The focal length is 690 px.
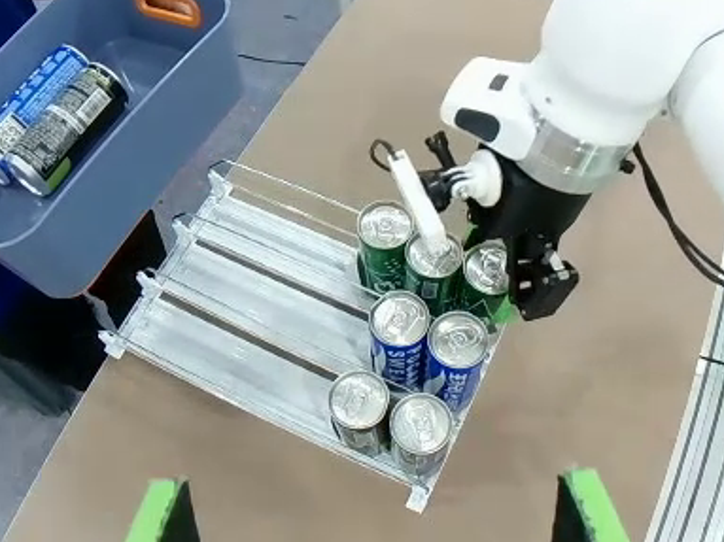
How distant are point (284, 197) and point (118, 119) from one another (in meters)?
0.266

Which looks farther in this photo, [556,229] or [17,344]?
[17,344]

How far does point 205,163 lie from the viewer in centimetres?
197.5

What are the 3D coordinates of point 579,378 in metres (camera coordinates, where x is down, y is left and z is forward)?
(0.113, -0.228, 0.684)

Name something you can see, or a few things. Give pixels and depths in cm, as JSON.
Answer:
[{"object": "dispenser lanes", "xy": [233, 291], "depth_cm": 74.0}]

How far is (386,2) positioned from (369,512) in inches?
28.12

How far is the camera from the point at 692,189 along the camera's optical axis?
0.788 m

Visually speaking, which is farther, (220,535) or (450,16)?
(450,16)

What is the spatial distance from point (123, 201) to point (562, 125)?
34.7cm

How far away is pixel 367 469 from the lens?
0.652 m

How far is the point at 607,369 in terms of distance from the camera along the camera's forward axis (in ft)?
2.253

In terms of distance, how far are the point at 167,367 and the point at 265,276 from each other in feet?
0.484

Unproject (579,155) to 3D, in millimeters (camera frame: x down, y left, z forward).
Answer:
(-73, -137, 410)

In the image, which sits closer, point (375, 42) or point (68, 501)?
point (68, 501)

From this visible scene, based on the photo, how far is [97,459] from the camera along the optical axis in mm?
663

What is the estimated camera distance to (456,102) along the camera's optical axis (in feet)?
1.460

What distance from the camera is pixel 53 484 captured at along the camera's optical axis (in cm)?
65.0

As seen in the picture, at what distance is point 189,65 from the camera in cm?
52.0
